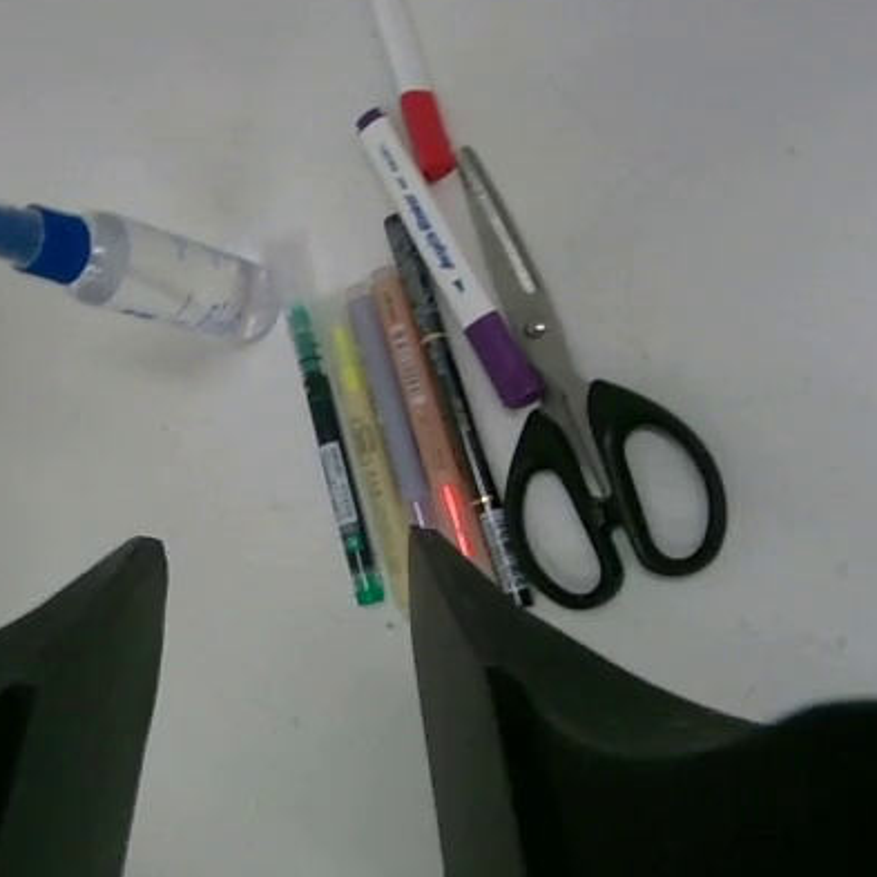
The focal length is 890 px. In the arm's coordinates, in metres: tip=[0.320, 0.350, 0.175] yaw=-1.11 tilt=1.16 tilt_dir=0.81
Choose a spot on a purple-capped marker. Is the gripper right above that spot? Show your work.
Purple-capped marker: pixel (514, 376)
Spot straight below the gripper: (598, 563)
Error right in the picture: about -0.020 m
Error up in the picture: about 0.058 m
Picture right, in the arm's axes = (cos(yaw), sin(yaw)) = (cos(-1.11), sin(-1.11)) = (0.445, -0.896)
Picture up, in the arm's axes = (-sin(yaw), cos(yaw)) = (0.896, 0.445)
Move = error right * picture right + error up * picture up = -0.020 * (0.445, -0.896) + 0.058 * (0.896, 0.445) = (0.043, 0.044) m
New position = tip + move = (0.320, 0.350) + (0.043, 0.044) = (0.363, 0.394) m
Distance to move = sqrt(0.043^2 + 0.044^2) = 0.062 m
Lined up (within 0.02 m)? 0.062 >= 0.02, so no
